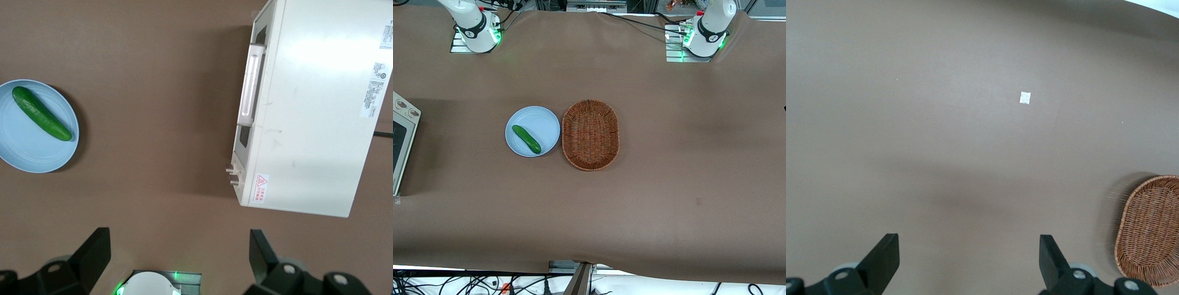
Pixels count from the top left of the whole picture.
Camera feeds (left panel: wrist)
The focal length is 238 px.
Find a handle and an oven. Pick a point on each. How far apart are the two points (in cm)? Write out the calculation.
Handle: pixel (249, 87), depth ≈ 39.0 cm
Oven: pixel (314, 104), depth ≈ 38.0 cm
Gap across the image ≈ 10.8 cm
Depth gap = 39.0 - 38.0 = 1.0 cm
Straight-line distance = √(gap across the image² + depth gap²) = √(10.8² + 1.0²) = 10.8 cm
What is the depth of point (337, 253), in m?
0.69
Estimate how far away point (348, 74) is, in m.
0.37
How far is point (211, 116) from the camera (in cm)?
59.2
